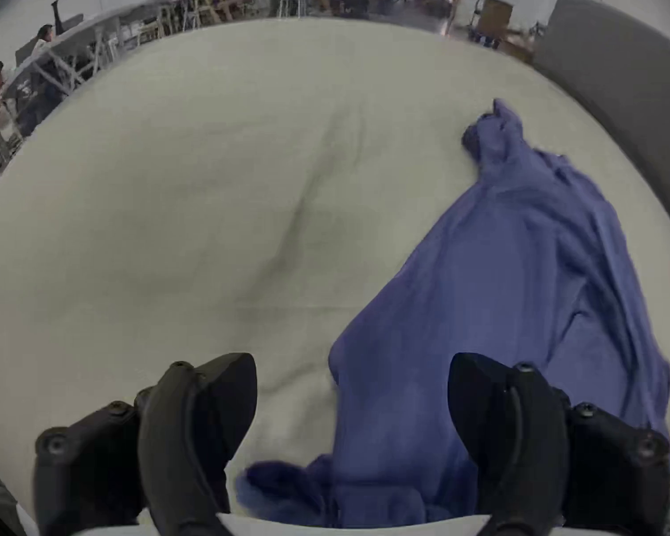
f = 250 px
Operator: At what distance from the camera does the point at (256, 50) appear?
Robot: 42.1 centimeters
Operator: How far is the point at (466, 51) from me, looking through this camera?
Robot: 58.4 centimeters
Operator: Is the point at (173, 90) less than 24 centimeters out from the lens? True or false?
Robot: false
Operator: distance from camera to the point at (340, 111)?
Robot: 27.8 centimeters
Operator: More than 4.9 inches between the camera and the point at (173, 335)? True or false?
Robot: true
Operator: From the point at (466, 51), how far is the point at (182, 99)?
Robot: 91.8 centimeters
